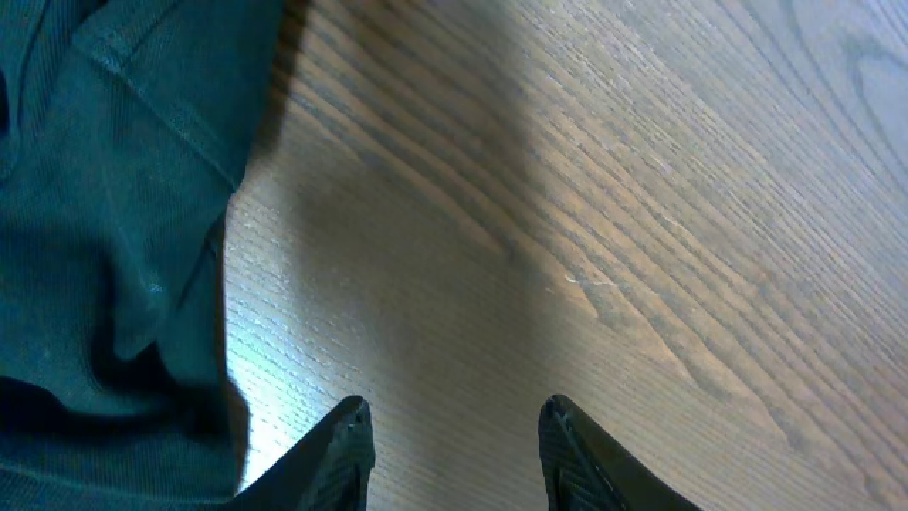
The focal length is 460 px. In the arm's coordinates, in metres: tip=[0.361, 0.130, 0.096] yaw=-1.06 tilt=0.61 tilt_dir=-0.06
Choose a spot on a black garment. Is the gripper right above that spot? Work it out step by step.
Black garment: pixel (134, 75)
Where the gripper would land: (366, 345)
Offset right in the picture: about -0.074 m
Offset up in the picture: about 0.084 m
Picture right, in the arm's axes = (cos(yaw), sin(yaw)) = (cos(-1.06), sin(-1.06)) = (0.489, -0.872)
Picture up, in the arm's axes = (-sin(yaw), cos(yaw)) = (0.872, 0.489)
Move = offset right * picture right + offset up * picture up = -0.074 * (0.489, -0.872) + 0.084 * (0.872, 0.489) = (0.037, 0.106) m
Goal = tip + move = (0.361, 0.130) + (0.037, 0.106) = (0.398, 0.236) m
Distance to move = sqrt(0.037^2 + 0.106^2) = 0.112 m
Lined up (within 0.02 m)? 0.112 >= 0.02, so no
